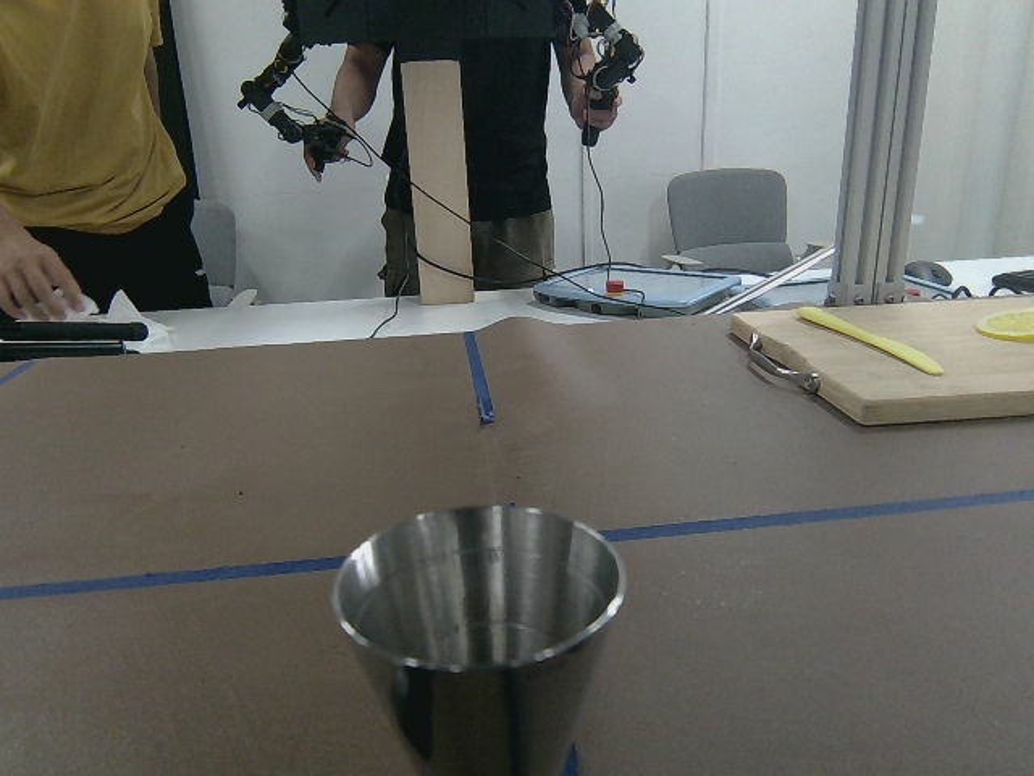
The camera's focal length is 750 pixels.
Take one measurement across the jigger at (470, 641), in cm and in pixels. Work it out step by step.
Physical size ≈ 3.9 cm
Opposite edges: (351, 641), (605, 641)
Size in the image = 605 - 351 = 254 px
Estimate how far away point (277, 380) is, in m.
0.614
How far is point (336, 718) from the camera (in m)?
0.254
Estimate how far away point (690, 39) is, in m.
2.480
